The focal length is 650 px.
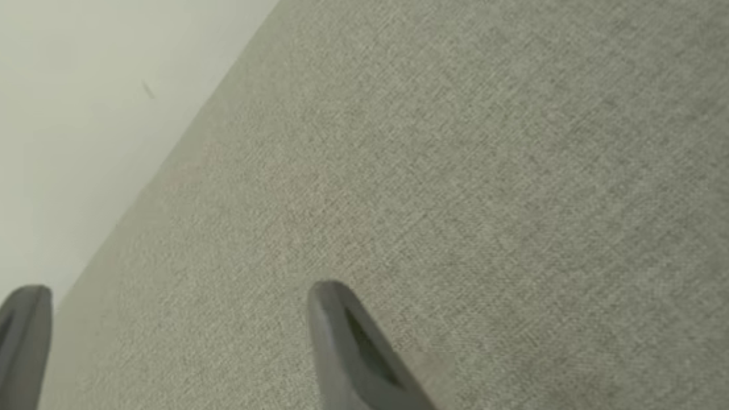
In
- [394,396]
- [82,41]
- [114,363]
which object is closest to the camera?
[394,396]

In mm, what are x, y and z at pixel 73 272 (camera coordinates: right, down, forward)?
(-306, 68, 638)

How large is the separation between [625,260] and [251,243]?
155 mm

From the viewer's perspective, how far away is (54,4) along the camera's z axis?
517 mm

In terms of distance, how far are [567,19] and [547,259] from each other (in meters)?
0.077

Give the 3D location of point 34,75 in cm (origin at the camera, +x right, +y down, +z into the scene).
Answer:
(-28.7, -11.8, 53.7)

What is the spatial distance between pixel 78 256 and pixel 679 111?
1.934 ft

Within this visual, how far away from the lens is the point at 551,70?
0.206m

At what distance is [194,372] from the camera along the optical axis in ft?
0.856

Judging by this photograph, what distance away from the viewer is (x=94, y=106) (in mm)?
567

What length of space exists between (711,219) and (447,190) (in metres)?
0.072

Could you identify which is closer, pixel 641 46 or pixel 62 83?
pixel 641 46

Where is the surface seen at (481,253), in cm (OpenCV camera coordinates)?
(3.2, 1.4, 19.2)

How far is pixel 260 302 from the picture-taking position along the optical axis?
25.1 cm

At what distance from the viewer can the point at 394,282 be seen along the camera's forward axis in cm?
20.8

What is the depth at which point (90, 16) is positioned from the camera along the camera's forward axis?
53.1 centimetres

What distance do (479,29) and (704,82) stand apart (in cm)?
8.2

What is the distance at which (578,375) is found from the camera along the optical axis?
0.521 ft

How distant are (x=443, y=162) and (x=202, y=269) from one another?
13.5cm

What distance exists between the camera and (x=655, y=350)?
0.151 m

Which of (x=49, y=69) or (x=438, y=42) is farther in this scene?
(x=49, y=69)

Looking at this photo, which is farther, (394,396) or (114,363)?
(114,363)

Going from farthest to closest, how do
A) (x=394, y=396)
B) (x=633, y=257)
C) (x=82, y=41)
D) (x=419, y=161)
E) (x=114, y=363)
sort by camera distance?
(x=82, y=41) > (x=114, y=363) > (x=419, y=161) > (x=633, y=257) > (x=394, y=396)
